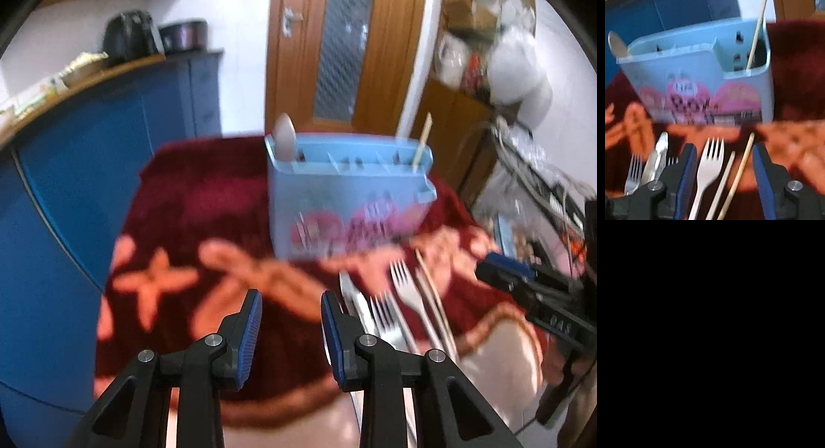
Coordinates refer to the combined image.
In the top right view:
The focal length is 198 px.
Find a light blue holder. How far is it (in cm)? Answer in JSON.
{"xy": [703, 81], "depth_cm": 21.2}
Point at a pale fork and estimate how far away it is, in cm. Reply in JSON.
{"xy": [708, 165], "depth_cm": 20.8}
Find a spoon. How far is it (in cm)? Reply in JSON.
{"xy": [616, 43], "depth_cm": 22.3}
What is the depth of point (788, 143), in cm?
20.4
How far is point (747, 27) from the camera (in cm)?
22.3
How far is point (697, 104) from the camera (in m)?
0.24
